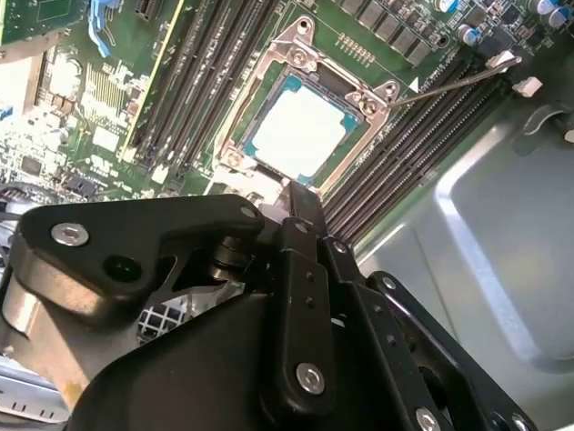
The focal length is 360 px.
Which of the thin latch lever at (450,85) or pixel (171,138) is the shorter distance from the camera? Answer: thin latch lever at (450,85)
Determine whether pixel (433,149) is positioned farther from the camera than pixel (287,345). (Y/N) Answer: Y
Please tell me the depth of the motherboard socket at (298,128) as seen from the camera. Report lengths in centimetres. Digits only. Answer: 20.0
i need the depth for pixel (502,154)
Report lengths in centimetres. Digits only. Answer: 19.6
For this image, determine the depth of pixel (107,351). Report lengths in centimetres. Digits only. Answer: 6.3
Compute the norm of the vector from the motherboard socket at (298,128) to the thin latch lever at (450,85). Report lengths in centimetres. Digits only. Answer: 7.9
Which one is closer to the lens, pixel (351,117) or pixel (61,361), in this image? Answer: pixel (61,361)
